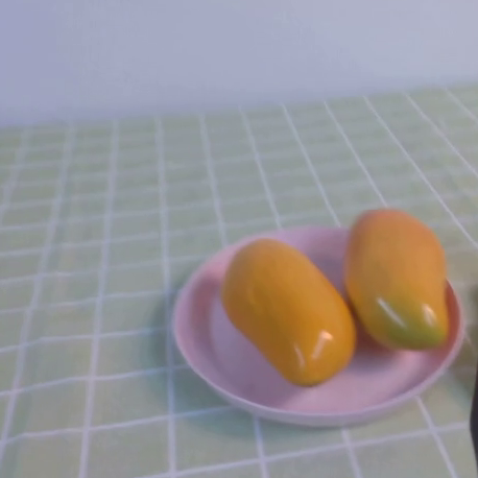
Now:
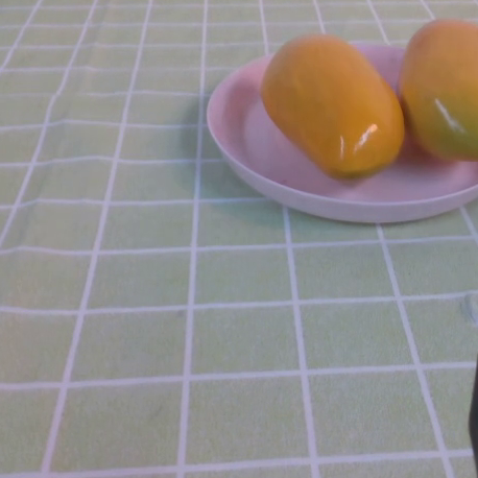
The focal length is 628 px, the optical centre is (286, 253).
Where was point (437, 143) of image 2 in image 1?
[386, 338]
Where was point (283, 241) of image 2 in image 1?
[256, 455]
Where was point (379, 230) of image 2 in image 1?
[344, 432]
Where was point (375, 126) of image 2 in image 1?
[326, 334]
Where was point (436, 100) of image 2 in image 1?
[379, 302]
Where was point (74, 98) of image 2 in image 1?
[48, 310]
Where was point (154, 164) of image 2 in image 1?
[129, 378]
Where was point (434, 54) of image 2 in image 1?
[373, 256]
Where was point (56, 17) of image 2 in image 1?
[24, 216]
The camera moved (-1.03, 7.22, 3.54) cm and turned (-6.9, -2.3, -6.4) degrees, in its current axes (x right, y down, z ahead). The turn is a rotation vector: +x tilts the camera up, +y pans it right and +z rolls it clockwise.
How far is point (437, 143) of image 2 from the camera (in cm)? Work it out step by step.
In image 1: (386, 338)
Lens distortion: small
Corrected for the turn = (386, 338) rotated by (6.9, 2.3, 6.4) degrees = (405, 274)
Disparity in y = 274 - 143 = 131 px
Pixels from centre = 274 - 253 = 21 px
Depth = (focal length * move down - pixels from centre * move ahead) / disparity = (628 * 7.22 - 21 * 3.54) / 131 = (4534.16 - 74.34) / 131 = 4459.82 / 131 = 34.0 cm
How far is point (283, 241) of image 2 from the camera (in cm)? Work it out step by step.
In image 1: (256, 455)
Lens distortion: small
Corrected for the turn = (256, 455) rotated by (6.9, 2.3, 6.4) degrees = (264, 371)
Disparity in y = 371 - 241 = 130 px
Pixels from centre = 371 - 253 = 118 px
Depth = (focal length * move down - pixels from centre * move ahead) / disparity = (628 * 7.22 - 118 * 3.54) / 130 = (4534.16 - 417.72) / 130 = 4116.44 / 130 = 31.7 cm
